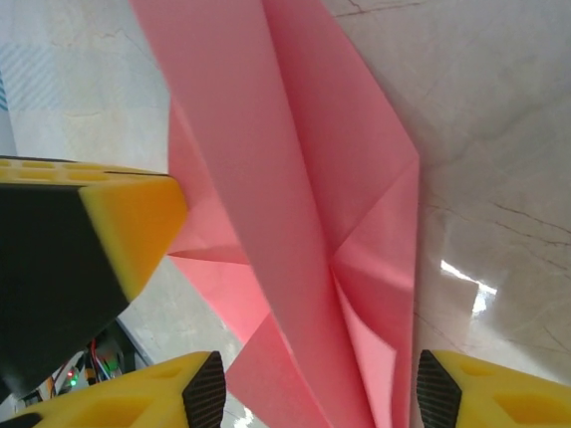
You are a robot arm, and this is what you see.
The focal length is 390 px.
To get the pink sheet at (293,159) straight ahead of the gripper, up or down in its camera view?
up
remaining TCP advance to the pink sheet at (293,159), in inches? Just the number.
2
